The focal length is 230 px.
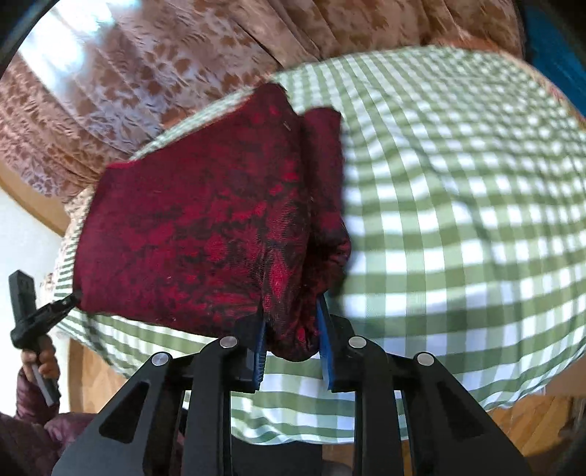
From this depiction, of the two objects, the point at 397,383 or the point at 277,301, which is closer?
the point at 397,383

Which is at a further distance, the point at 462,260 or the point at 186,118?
the point at 186,118

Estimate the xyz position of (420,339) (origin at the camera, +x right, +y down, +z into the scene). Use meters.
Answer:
(0.078, 0.059, 0.115)

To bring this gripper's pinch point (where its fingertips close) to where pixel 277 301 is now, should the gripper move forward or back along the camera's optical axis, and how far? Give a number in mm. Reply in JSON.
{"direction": "back", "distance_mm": 29}

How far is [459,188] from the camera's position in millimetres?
136

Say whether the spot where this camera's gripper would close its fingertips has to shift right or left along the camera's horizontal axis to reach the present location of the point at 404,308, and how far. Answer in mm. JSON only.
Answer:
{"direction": "right", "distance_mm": 69}

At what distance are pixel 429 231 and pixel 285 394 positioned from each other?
0.497 feet

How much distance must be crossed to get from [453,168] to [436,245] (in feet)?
0.25

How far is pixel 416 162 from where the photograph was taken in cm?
15.7

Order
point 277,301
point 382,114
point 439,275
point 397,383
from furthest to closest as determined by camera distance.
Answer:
point 382,114
point 439,275
point 277,301
point 397,383

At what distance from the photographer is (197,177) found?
165 mm

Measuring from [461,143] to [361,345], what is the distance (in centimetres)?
21.1

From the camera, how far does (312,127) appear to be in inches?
6.99

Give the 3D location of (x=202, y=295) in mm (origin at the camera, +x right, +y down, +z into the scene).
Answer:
(-56, 31, 129)

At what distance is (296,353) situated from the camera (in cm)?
10.5

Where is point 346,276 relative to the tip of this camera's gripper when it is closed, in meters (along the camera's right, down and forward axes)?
(0.034, -0.015, 0.021)

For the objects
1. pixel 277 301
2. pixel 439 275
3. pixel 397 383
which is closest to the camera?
pixel 397 383

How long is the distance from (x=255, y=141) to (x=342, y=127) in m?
0.12

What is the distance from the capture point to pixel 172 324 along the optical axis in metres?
0.14

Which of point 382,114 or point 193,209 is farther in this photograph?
point 382,114

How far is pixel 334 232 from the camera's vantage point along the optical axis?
13.4 centimetres

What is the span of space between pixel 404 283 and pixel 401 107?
0.683 ft

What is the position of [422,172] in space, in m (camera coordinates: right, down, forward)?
(0.102, -0.057, 0.151)

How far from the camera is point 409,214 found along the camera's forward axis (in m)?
0.15

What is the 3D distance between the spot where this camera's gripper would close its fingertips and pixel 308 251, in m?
0.03

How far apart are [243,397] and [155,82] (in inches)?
27.33

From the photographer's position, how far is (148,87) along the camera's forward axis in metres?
0.39
